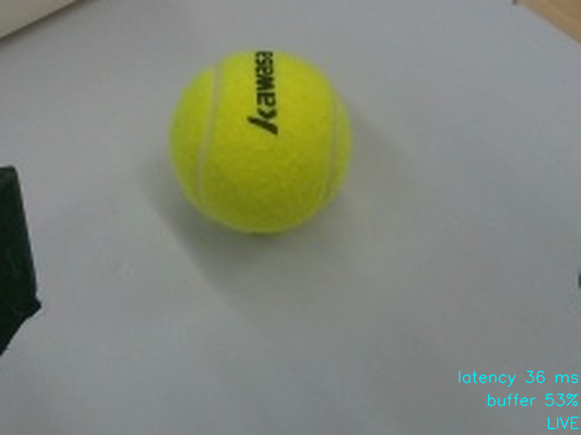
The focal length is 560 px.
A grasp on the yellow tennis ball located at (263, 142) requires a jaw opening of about 6.2 cm.
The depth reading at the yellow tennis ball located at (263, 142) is 17.9 cm.
